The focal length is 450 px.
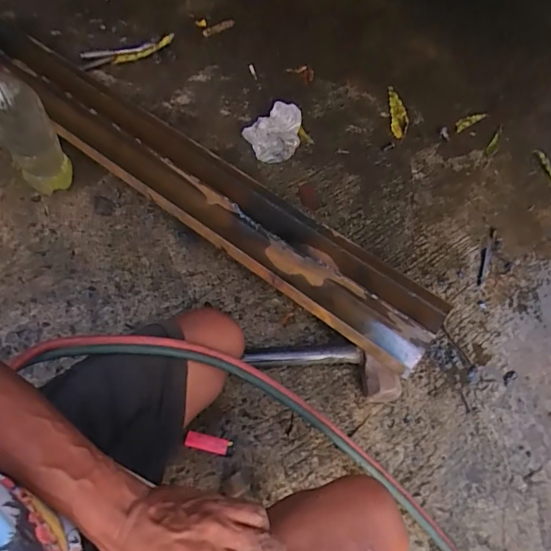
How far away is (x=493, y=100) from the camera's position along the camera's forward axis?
1.106 meters

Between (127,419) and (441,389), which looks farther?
(441,389)

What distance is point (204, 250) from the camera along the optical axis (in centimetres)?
87.8

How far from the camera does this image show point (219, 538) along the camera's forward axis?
0.371m

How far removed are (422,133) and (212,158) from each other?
1.688 feet

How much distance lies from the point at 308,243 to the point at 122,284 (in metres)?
0.352

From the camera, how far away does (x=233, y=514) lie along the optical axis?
1.285 ft

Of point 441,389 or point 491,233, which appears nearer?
point 441,389

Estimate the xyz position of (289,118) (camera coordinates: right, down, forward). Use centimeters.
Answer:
(3.0, -34.3, 98.4)

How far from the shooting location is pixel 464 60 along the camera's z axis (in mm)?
1200

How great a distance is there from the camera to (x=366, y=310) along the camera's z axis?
77.2cm

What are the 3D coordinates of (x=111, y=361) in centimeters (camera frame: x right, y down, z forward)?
(-20.0, 10.5, 56.0)

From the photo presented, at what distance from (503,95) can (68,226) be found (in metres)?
1.074

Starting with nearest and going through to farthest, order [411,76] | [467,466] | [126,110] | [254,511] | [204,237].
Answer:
1. [254,511]
2. [467,466]
3. [204,237]
4. [126,110]
5. [411,76]

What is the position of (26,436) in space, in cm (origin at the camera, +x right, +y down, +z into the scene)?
(-19.8, 12.7, 36.6)

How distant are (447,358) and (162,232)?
0.585 metres

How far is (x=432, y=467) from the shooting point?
28.60 inches

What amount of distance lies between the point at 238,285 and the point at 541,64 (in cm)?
106.0

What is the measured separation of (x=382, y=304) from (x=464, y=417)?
0.786 ft

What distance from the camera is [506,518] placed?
69.5 cm

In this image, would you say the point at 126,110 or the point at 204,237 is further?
the point at 126,110

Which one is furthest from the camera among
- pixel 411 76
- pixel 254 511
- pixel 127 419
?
pixel 411 76

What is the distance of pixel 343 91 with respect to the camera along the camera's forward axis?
1.105m
